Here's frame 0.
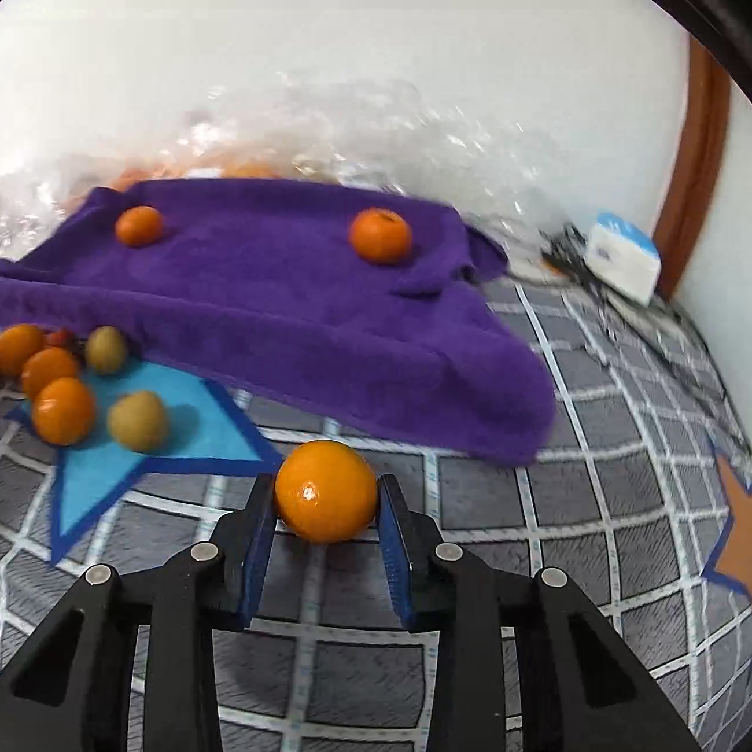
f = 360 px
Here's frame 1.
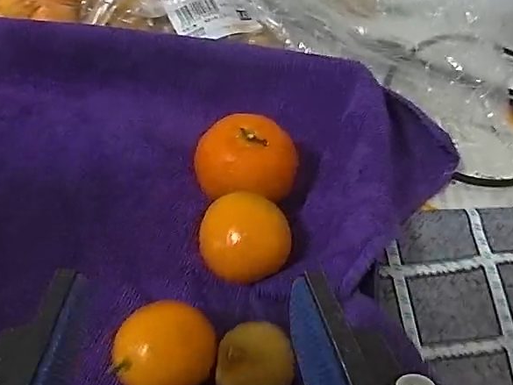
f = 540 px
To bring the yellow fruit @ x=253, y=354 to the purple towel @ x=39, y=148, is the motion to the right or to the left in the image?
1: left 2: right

1: left

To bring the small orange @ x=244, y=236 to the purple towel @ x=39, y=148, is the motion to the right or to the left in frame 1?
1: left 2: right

1: left

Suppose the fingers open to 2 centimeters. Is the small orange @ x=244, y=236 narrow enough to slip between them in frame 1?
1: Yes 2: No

2: No

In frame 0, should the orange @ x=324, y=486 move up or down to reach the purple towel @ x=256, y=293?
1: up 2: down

1: up

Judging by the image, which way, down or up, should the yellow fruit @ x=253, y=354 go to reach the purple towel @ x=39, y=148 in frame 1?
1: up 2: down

1: up

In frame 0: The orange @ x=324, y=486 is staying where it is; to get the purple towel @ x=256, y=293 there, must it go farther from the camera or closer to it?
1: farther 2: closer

2: closer

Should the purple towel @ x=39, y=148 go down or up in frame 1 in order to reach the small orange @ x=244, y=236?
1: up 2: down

2: down

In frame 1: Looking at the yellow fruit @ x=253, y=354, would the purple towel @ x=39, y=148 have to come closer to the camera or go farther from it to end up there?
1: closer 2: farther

1: closer

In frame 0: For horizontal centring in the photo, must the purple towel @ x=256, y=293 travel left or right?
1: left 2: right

2: right

